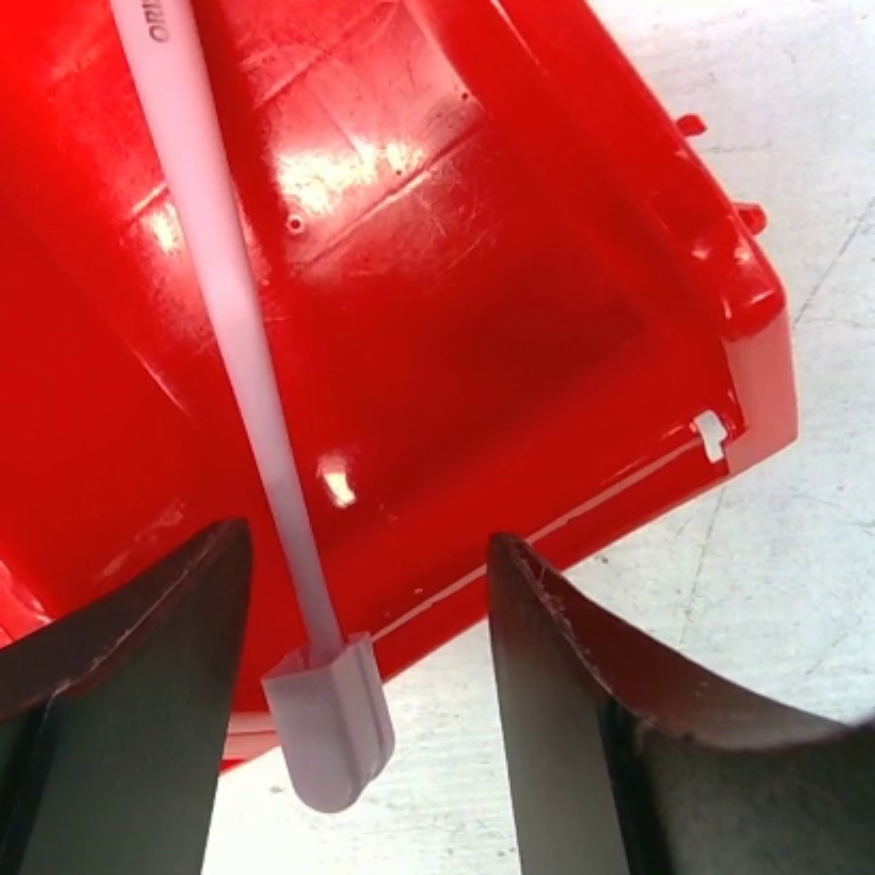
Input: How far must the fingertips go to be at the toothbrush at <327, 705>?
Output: About 1.1in.
